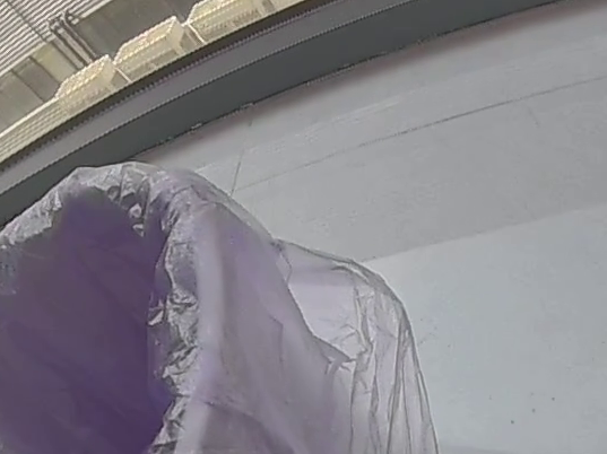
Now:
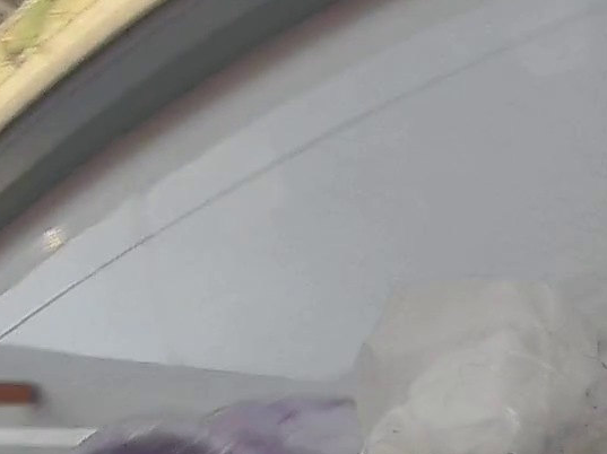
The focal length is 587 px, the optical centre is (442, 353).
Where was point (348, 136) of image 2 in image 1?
[460, 124]
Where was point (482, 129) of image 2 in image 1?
[595, 131]
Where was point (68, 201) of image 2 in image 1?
[182, 151]
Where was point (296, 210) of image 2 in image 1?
[387, 180]
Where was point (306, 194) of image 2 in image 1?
[402, 167]
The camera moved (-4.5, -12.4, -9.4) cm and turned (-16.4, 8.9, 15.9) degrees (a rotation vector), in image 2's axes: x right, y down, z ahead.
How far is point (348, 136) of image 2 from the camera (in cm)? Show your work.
In image 1: (460, 124)
Lens distortion: too large to triangulate
Depth by eye ≈ 51.1 cm
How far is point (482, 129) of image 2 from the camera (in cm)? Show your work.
In image 1: (595, 131)
Lens distortion: too large to triangulate
Depth by eye ≈ 47.7 cm
